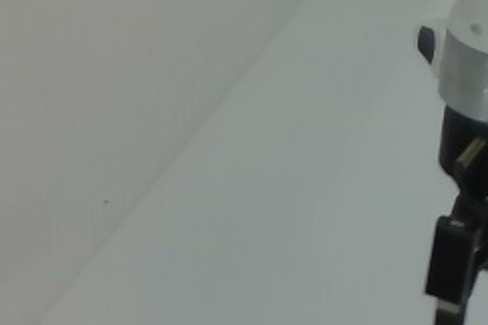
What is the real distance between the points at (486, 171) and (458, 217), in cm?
3.6
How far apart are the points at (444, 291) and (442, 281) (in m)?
0.01
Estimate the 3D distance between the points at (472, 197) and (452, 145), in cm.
3.7
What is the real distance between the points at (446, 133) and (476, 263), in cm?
9.2
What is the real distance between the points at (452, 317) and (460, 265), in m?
0.06
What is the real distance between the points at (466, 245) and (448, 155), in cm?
6.3
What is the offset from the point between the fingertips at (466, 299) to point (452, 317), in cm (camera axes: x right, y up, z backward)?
-1.6, -0.9, 5.9
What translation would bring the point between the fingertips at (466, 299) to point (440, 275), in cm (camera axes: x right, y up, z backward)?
-2.5, 2.1, 6.5
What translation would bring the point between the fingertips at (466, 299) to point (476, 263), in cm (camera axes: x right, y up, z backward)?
-0.1, 2.9, 7.1
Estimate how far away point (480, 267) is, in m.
0.83
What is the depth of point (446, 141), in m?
0.81
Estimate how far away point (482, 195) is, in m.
0.81
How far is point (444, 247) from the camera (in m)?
0.80
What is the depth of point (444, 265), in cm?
80.7
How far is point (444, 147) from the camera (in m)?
0.82
